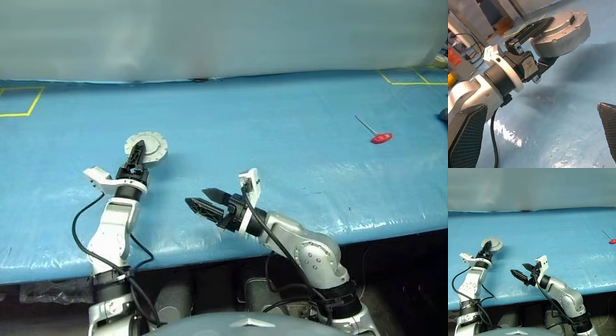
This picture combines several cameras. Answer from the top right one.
Give an estimate of the overall length of the housing at x=561, y=30.
8.3 centimetres

Report the depth value at the housing at x=561, y=30.
22.2 centimetres

